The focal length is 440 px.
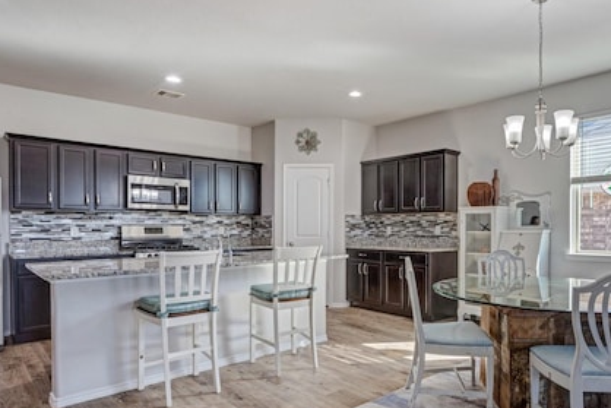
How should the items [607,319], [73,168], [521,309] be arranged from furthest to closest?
[73,168]
[521,309]
[607,319]

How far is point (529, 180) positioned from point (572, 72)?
3.97ft

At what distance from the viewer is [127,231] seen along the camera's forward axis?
5.78m

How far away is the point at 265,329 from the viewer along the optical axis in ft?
13.1

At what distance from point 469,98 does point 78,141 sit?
4.65 m

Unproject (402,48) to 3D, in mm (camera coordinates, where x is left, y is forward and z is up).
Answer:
(-863, 3831, 1347)

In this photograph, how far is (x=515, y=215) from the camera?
4.81 meters

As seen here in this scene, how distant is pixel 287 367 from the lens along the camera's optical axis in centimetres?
364

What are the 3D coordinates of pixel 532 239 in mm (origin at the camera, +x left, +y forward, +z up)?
(-2464, 4468, -379)

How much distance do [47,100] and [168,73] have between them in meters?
1.75

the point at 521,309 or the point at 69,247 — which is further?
the point at 69,247

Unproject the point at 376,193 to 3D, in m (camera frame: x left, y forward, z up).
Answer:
(-1.05, 6.29, 0.14)

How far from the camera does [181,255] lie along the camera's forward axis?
2.98 m

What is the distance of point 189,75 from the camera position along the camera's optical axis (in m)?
4.75

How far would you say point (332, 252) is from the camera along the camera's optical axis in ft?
20.6

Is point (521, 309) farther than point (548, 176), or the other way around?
point (548, 176)

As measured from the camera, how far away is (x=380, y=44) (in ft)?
12.4

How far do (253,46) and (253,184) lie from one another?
3006mm

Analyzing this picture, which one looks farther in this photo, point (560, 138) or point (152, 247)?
point (152, 247)

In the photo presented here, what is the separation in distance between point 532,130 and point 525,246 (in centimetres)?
132

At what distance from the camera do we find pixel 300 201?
6361 mm

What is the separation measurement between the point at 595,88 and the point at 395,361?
11.2 feet

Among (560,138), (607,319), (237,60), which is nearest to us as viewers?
(607,319)
